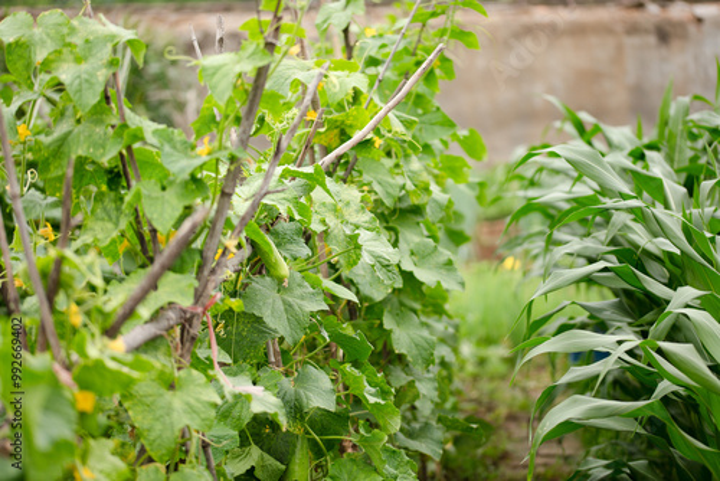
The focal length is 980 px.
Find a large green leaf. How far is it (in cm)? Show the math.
Position in the image: (170, 411)
Opposite edges: (137, 428), (212, 388)
Apparent size = √((212 − 137)² + (428 − 388)²) = 85 px
True size ≈ 14.8 cm
Distance = focal length × true size ÷ apparent size = 980 × 14.8 ÷ 85 = 170.6 cm
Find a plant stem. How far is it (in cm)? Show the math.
Position in the image: (64, 232)
Opposite edges: (51, 307), (72, 157)
Apparent size = √((72 − 51)² + (307 − 157)²) = 151 px
True size ≈ 25.8 cm
Distance = focal length × true size ÷ apparent size = 980 × 25.8 ÷ 151 = 167.4 cm
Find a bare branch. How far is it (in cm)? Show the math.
Position in the image: (251, 209)
Opposite edges: (185, 356), (326, 65)
Apparent size = √((326 − 185)² + (356 − 65)²) = 323 px
True size ≈ 60.6 cm
Distance = focal length × true size ÷ apparent size = 980 × 60.6 ÷ 323 = 183.9 cm
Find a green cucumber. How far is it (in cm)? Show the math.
Position in the image: (268, 252)
Opposite edges: (248, 223), (285, 280)
Apparent size = √((285 − 248)² + (280 − 223)²) = 68 px
True size ≈ 14.1 cm
Distance = focal length × true size ÷ apparent size = 980 × 14.1 ÷ 68 = 203.2 cm
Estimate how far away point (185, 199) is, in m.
1.778
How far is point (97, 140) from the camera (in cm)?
181.3
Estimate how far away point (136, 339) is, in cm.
171.3
